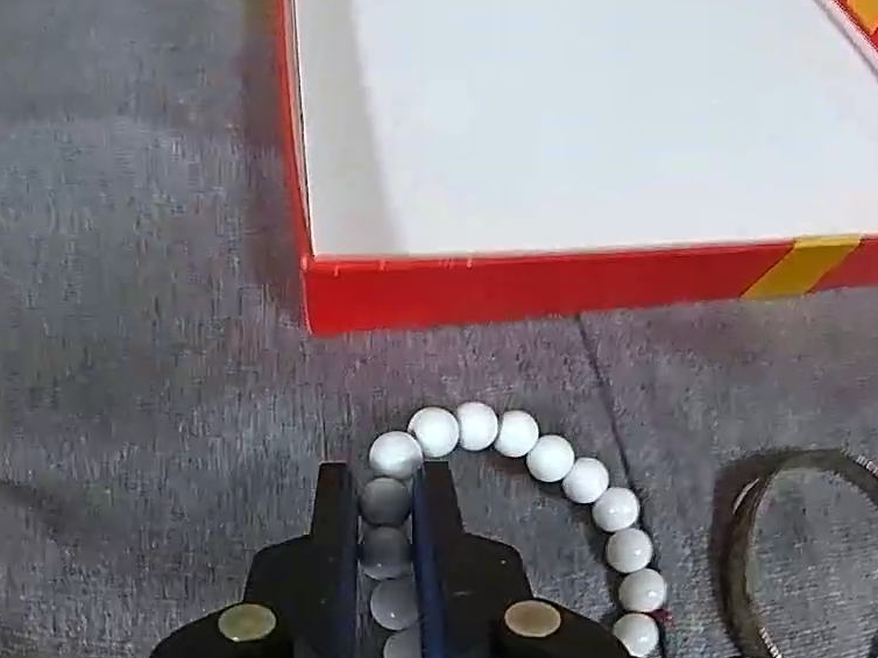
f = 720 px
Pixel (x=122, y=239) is 0.0 centimeters above the bed.
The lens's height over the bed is 13.8 centimeters.
